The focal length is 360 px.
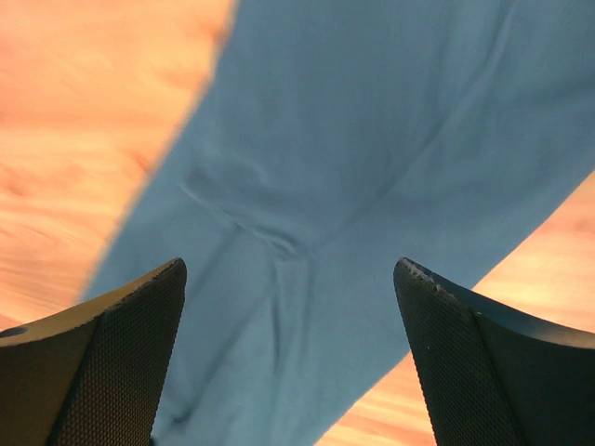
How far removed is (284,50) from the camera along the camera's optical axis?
265 mm

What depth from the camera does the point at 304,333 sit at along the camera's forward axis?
0.29 m

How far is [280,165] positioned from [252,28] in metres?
0.11

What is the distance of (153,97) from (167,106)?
0.057 feet

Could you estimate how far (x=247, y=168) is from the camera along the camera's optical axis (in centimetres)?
29.1

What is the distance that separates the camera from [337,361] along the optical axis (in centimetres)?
28.3

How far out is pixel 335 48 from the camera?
0.25m

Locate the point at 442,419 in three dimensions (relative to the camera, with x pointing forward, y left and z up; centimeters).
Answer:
(10.4, -4.4, -5.8)

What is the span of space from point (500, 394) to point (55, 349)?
0.297 feet

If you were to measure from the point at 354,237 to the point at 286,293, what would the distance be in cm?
7.4

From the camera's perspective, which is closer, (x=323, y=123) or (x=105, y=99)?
(x=323, y=123)

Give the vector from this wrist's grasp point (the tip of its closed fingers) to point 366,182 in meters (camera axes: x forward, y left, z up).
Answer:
(0.100, -0.052, 0.047)

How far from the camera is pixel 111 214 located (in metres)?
0.36

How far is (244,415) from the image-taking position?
320 mm

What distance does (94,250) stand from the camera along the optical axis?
372 mm

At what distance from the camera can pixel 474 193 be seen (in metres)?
0.23

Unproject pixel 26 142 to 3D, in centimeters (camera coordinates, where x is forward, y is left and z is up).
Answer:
(38.7, 29.0, 8.6)

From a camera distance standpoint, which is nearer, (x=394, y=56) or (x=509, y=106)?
(x=509, y=106)

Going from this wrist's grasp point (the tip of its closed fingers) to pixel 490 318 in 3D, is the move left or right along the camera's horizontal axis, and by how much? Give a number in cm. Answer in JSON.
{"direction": "right", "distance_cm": 4.8}

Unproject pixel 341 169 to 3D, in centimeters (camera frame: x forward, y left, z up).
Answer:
(25.6, -3.4, 3.7)

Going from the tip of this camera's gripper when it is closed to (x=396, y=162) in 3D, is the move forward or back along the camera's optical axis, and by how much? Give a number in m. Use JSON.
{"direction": "forward", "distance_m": 0.093}

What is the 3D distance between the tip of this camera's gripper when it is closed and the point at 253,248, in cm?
14.5

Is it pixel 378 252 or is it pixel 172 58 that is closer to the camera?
pixel 378 252

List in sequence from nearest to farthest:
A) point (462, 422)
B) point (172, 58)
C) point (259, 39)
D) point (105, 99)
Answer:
1. point (462, 422)
2. point (259, 39)
3. point (172, 58)
4. point (105, 99)

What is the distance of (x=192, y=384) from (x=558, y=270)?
0.32 meters

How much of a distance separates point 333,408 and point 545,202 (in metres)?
0.22

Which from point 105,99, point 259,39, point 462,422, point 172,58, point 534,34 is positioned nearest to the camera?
point 462,422
